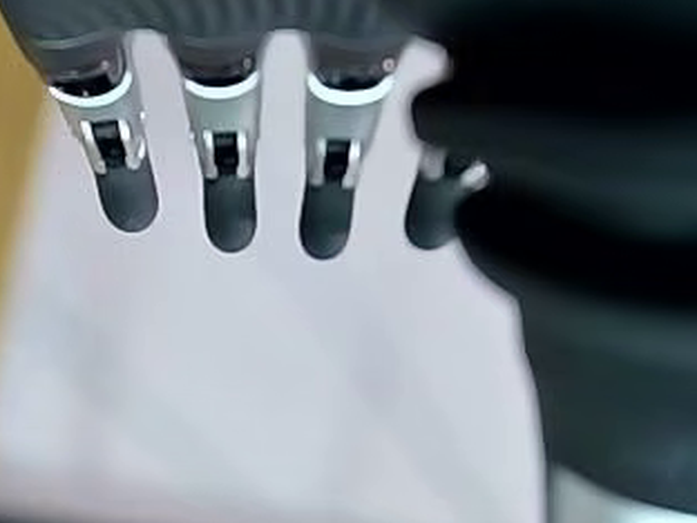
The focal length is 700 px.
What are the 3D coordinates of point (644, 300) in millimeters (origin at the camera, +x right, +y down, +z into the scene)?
(21, 3, 49)

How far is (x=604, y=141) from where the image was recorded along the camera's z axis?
1.75 inches

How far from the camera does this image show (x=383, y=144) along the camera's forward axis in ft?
1.420

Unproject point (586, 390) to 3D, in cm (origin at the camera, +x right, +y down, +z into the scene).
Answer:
(1.9, 1.1, 5.6)

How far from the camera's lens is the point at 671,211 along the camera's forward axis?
1.82 inches

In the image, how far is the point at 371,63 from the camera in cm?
12.2

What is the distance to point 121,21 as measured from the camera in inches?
2.93

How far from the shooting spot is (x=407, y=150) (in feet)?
1.450

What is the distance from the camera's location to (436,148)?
5.8cm

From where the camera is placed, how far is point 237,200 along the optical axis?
7.96 inches

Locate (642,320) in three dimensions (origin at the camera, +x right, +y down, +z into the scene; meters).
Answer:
(0.021, 0.004, 0.050)

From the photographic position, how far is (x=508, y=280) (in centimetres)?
5.7
